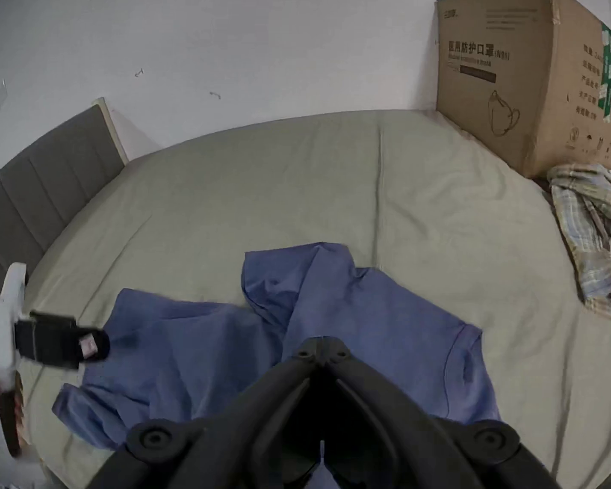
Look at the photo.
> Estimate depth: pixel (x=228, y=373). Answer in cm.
21 centimetres
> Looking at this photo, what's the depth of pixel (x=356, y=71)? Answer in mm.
771 millimetres
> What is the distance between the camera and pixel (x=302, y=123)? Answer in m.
0.80 metres
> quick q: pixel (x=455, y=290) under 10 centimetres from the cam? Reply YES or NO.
NO
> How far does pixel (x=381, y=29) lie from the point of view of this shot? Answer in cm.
64 centimetres
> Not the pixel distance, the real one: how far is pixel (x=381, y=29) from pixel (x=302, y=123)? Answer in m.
0.50 metres
